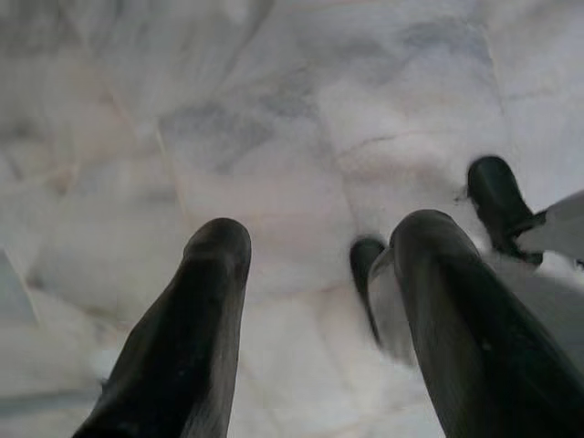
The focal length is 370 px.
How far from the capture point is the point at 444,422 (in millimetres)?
84

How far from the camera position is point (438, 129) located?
0.576 m

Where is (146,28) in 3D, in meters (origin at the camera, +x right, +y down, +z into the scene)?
(-0.246, -0.318, 0.591)

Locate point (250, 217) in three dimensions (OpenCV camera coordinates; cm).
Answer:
(-7.7, -0.9, 61.2)

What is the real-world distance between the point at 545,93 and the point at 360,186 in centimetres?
31.1

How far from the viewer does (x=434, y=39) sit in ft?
1.842

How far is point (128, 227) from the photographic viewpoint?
633 millimetres

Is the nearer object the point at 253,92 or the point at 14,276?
the point at 253,92

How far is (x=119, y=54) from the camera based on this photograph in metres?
0.601

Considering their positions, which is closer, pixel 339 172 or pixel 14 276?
pixel 339 172

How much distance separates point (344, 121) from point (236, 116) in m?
0.174

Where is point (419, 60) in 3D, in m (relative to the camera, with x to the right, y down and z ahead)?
(0.189, -0.252, 0.566)

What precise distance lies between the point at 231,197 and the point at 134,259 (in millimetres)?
207

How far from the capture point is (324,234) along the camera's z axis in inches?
23.81

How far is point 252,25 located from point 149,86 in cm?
19.6

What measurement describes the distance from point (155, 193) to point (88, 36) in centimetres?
28.4

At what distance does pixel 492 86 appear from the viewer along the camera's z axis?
564mm

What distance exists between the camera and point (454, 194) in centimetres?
58.4

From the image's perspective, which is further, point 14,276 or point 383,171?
point 14,276

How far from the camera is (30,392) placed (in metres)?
0.720

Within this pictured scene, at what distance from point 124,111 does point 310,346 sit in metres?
0.506
